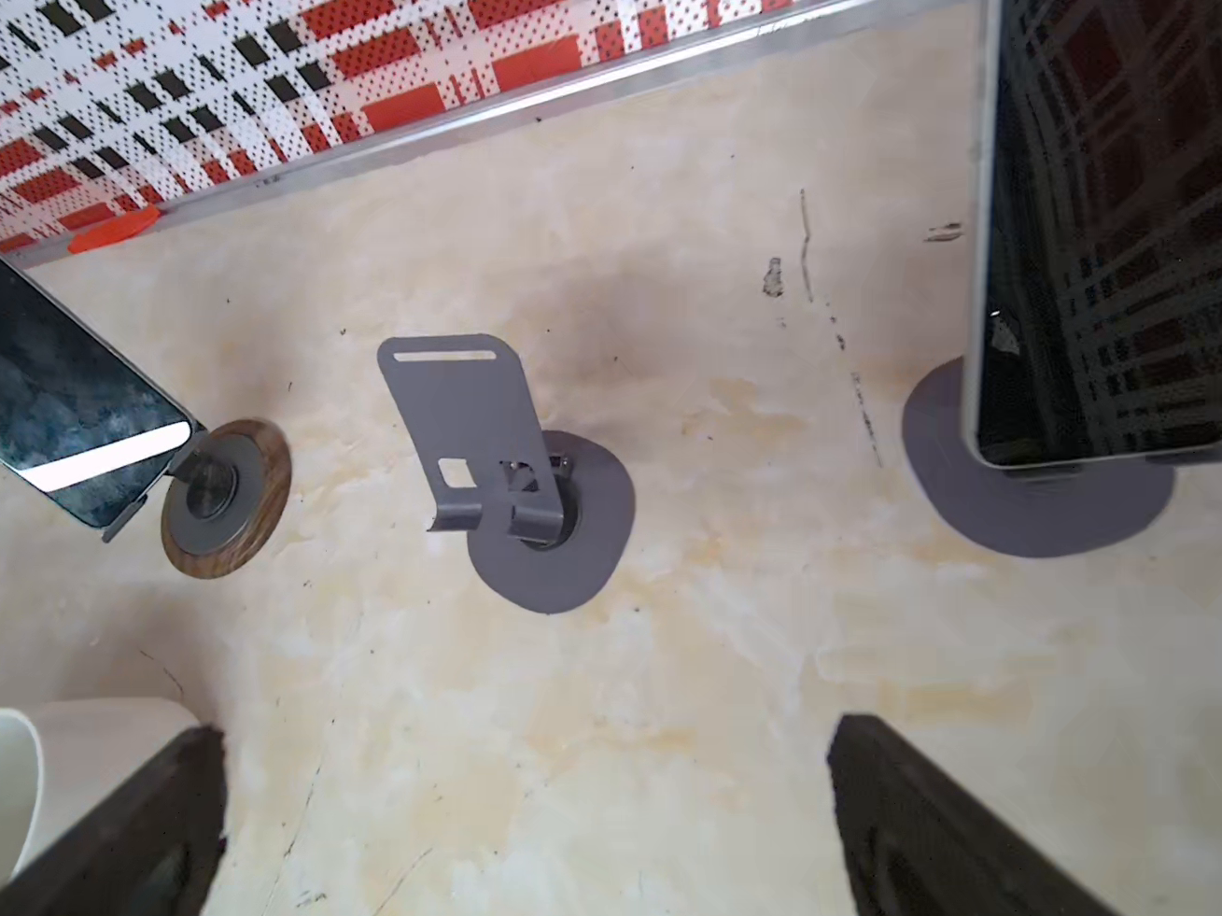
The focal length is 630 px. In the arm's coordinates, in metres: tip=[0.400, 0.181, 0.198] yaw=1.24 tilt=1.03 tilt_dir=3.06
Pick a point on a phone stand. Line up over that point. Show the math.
Phone stand: pixel (1069, 509)
Where the gripper would land: (701, 798)
Error right in the image ~ 0.147 m
Error up in the image ~ 0.090 m
Image right, in the arm's axes = (cos(yaw), sin(yaw)) = (cos(1.24), sin(1.24)) = (0.325, 0.946)
Image up, in the arm's axes = (-sin(yaw), cos(yaw)) = (-0.946, 0.325)
Move = error right * image right + error up * image up = 0.147 * (0.325, 0.946) + 0.090 * (-0.946, 0.325) = (-0.037, 0.168) m
Target = tip + move = (0.400, 0.181) + (-0.037, 0.168) = (0.363, 0.349) m
Distance to move = sqrt((-0.037)**2 + 0.168**2) = 0.172 m
Lined up before moving (within 0.02 m)? 0.172 >= 0.02, so no
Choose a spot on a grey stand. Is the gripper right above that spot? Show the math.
Grey stand: pixel (540, 505)
Where the gripper would land: (701, 798)
Error right in the image ~ -0.042 m
Error up in the image ~ 0.094 m
Image right, in the arm's axes = (cos(yaw), sin(yaw)) = (cos(1.24), sin(1.24)) = (0.325, 0.946)
Image up, in the arm's axes = (-sin(yaw), cos(yaw)) = (-0.946, 0.325)
Move = error right * image right + error up * image up = -0.042 * (0.325, 0.946) + 0.094 * (-0.946, 0.325) = (-0.103, -0.009) m
Target = tip + move = (0.400, 0.181) + (-0.103, -0.009) = (0.297, 0.172) m
Distance to move = sqrt((-0.103)**2 + (-0.009)**2) = 0.103 m
Lined up (within 0.02 m)? 0.103 >= 0.02, so no
